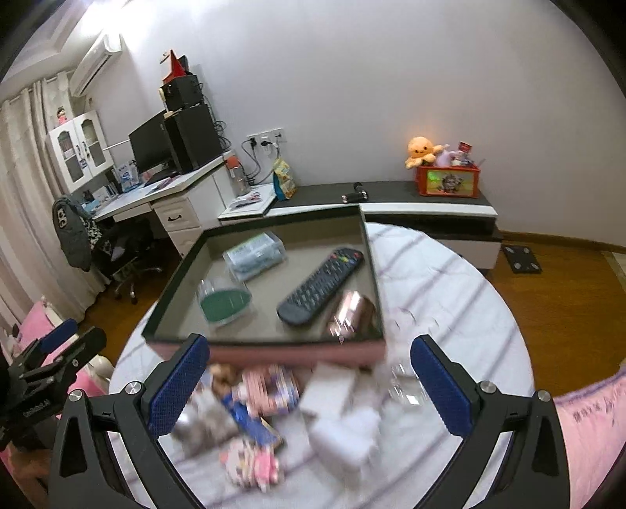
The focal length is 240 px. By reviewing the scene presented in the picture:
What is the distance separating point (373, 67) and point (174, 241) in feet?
4.850

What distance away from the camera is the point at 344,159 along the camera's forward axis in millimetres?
1275

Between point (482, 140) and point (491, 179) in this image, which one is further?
point (491, 179)

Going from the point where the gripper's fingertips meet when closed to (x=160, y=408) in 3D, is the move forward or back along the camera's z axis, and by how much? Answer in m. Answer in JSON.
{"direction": "back", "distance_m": 0.069}

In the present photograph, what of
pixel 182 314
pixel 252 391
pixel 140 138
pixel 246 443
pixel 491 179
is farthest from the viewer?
pixel 140 138

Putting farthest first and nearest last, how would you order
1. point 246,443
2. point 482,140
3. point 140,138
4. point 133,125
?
point 133,125, point 140,138, point 482,140, point 246,443

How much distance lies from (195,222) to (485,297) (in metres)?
1.251

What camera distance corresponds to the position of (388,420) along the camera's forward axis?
0.174m

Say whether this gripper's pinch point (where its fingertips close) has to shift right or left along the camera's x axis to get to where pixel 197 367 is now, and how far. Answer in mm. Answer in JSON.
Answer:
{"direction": "left", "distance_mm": 50}

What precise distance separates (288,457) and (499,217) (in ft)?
5.521

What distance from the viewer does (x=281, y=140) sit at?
1.284m

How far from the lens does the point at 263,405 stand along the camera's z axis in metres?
0.190

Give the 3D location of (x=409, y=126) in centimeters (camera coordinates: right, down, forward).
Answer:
(53.7, -75.5, 104.2)

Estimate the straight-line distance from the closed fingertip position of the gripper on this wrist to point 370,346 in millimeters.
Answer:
90

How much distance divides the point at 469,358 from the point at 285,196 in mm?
1259

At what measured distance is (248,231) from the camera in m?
0.401

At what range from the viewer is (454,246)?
1.022 m

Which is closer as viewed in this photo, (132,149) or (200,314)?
(200,314)

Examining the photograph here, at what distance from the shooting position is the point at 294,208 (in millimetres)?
1222

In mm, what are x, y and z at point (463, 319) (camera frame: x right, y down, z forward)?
(175, 57, 229)

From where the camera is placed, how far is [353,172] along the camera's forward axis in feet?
4.299

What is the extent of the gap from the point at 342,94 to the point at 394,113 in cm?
29.2

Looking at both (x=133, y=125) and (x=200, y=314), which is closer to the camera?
(x=200, y=314)

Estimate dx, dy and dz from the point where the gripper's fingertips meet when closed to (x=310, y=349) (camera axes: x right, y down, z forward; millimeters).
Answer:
(1, 34, 75)

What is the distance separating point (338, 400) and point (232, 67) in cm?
160.1

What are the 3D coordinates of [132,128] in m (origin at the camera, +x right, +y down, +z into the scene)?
(-1.496, -1.192, 1.382)

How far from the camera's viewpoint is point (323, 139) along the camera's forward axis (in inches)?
48.10
